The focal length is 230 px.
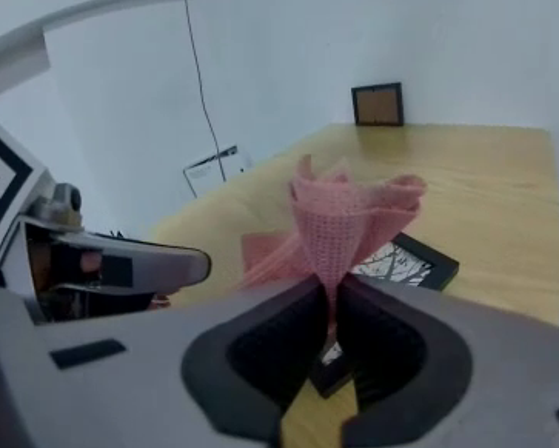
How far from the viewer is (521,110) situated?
0.834 ft

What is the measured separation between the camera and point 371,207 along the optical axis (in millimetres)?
96

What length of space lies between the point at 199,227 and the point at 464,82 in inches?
23.31

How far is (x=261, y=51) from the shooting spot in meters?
0.725

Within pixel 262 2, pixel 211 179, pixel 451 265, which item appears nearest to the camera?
pixel 451 265

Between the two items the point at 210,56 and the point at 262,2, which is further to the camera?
the point at 210,56

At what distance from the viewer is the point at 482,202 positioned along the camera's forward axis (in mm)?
214

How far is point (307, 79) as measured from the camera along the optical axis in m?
0.641

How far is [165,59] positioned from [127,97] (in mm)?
230

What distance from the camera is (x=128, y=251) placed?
0.467ft

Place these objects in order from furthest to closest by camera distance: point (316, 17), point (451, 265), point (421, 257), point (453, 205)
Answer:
point (316, 17) → point (453, 205) → point (421, 257) → point (451, 265)

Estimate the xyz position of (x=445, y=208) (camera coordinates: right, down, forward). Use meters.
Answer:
(0.197, -0.009, 0.235)

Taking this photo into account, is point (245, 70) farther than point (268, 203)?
Yes

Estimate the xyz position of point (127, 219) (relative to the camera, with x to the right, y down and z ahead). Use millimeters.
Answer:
(-684, 8, 1010)

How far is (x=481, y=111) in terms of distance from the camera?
32.2cm

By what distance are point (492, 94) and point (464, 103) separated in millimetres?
63

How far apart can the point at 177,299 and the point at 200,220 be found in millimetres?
178

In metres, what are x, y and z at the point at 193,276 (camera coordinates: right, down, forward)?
(-0.061, 0.038, 0.171)

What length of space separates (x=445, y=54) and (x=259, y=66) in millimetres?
700

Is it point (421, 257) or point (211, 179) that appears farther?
point (211, 179)

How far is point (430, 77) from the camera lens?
1.188 ft

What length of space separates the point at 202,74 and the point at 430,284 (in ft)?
3.751

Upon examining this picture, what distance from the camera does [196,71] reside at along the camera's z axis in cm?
89.8
